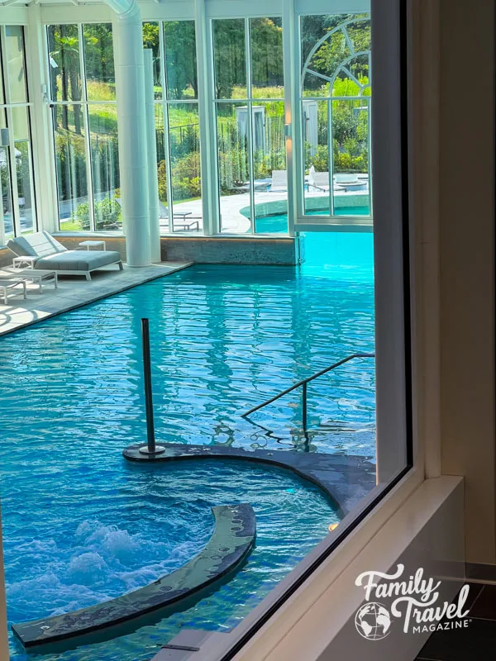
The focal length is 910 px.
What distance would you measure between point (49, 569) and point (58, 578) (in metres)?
0.13

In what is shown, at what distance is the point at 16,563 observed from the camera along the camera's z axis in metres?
6.15

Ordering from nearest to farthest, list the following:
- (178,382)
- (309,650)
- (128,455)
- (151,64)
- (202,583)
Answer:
(309,650) < (202,583) < (128,455) < (178,382) < (151,64)

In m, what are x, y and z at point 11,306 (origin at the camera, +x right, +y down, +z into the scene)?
(-3.70, -0.37, 14.33)

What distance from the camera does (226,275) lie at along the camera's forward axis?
17.3 metres

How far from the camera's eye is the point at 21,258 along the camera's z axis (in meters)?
16.8

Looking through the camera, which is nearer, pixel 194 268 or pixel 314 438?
pixel 314 438

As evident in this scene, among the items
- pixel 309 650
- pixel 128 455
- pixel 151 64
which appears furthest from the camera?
pixel 151 64

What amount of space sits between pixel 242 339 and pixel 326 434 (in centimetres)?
400

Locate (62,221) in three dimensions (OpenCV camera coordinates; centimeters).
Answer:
(-399, -234, 1966)

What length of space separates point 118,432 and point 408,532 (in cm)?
627

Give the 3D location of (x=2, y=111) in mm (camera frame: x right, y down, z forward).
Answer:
(-4847, -4309, 18016)

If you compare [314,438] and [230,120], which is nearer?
[314,438]

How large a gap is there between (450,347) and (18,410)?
7.12 metres

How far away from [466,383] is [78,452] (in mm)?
5729

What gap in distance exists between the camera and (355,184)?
17.8 metres

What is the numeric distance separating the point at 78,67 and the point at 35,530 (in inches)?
558

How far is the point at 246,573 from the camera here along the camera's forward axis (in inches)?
225

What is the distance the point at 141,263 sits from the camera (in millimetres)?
17984

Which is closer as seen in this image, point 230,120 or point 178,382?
point 178,382

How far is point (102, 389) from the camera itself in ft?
33.1

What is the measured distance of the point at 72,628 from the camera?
5.30 metres

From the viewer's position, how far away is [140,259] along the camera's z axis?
17.9 metres
